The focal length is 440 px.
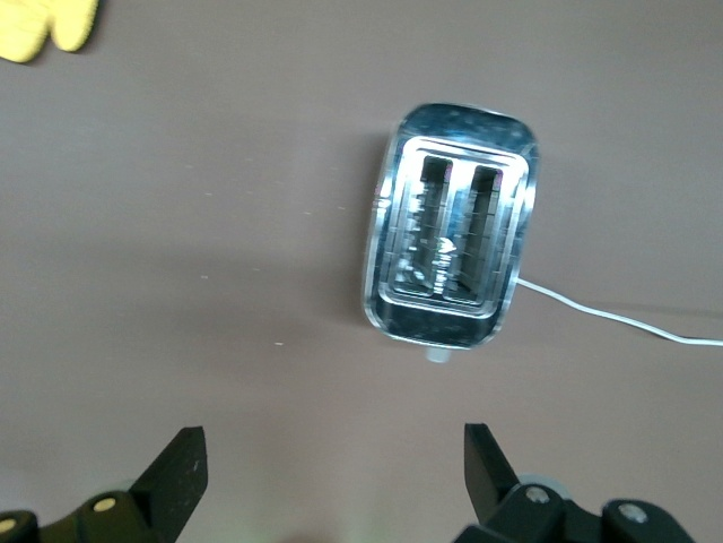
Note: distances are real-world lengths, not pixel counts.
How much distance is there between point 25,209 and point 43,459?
384 millimetres

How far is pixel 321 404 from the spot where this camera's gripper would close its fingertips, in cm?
52.0

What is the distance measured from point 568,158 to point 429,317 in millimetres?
336

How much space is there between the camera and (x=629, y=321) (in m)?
0.645

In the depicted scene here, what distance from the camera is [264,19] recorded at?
0.583 meters

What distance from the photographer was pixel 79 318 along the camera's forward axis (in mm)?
640

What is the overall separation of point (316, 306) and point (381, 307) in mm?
199

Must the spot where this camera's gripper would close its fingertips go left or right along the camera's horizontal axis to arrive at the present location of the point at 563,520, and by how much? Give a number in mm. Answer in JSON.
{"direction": "right", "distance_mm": 56}

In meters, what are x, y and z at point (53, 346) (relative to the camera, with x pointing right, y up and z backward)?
(-0.463, -0.109, -0.646)

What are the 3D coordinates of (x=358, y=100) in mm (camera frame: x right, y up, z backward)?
(-8, 237, -598)

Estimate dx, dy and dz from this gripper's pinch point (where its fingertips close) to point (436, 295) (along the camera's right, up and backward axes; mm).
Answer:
(87, 36, -297)

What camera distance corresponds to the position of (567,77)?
59.5 centimetres

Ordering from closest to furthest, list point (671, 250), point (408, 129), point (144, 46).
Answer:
point (408, 129)
point (144, 46)
point (671, 250)

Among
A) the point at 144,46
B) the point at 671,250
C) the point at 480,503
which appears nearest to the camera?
the point at 480,503

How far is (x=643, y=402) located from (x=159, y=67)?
0.856 m

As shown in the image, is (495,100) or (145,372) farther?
(145,372)

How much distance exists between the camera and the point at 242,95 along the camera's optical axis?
59.6 centimetres

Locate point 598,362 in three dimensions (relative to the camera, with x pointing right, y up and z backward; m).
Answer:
(0.353, -0.134, -0.655)

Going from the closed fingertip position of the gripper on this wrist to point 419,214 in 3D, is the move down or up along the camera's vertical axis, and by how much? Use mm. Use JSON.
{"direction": "up", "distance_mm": 121}

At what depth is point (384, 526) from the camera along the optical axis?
27.29 inches

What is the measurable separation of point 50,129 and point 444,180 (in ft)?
1.805

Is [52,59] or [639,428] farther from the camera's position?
[639,428]

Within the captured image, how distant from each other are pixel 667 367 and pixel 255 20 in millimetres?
776

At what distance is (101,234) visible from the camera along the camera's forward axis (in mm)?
622

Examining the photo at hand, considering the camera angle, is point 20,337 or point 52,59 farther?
point 20,337

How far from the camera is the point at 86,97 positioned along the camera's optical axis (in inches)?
23.42

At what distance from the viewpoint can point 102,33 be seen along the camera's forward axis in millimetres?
584
